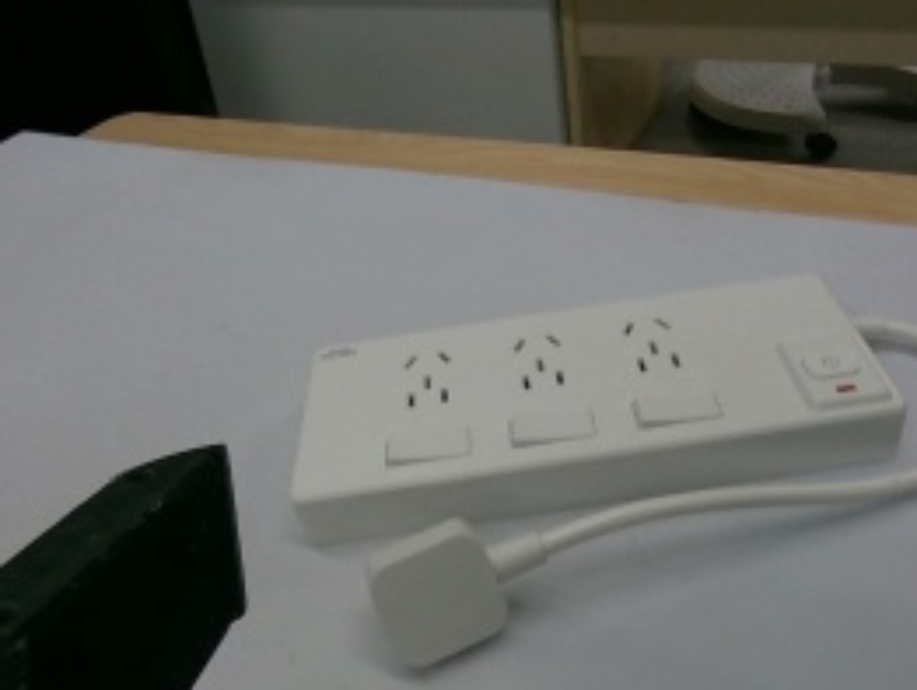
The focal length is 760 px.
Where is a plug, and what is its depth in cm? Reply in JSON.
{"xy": [435, 576], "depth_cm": 22.0}
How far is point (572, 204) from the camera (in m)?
0.43
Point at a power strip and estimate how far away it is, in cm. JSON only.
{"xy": [719, 387], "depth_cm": 27.2}
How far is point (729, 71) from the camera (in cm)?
181.0
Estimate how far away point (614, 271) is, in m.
0.38
